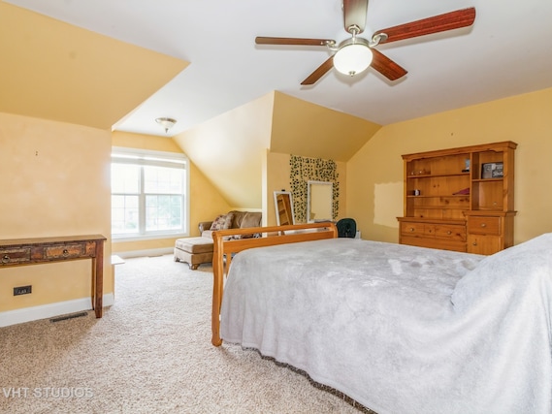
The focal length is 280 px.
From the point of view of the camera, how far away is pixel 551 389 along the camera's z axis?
944 mm

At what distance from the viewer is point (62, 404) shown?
164 centimetres

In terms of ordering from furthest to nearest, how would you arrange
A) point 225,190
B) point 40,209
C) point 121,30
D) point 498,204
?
point 225,190
point 498,204
point 40,209
point 121,30

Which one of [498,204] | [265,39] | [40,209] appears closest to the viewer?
[265,39]

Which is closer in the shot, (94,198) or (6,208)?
(6,208)

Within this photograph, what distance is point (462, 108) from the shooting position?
4484 mm

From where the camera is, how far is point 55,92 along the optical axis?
105 inches

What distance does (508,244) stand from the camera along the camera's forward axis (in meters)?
3.95

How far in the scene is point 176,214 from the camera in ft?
21.8

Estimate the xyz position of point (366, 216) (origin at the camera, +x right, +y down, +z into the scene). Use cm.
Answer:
(183, 20, 580)

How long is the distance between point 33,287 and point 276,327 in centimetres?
273

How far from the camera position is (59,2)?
2.00m

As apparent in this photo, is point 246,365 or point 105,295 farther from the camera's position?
point 105,295

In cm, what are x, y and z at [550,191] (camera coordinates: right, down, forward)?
(356, -20, 379)

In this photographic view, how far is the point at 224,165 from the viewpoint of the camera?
6013mm

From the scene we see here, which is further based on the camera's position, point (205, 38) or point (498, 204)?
point (498, 204)

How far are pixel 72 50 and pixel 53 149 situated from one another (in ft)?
3.55

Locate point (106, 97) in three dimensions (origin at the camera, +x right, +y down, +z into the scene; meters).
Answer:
(-1.81, -1.17, 2.92)

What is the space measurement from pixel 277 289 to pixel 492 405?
112 centimetres

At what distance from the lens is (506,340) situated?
3.38ft

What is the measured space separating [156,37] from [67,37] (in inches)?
28.5

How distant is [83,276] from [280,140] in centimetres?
335

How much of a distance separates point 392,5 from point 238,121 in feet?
9.66
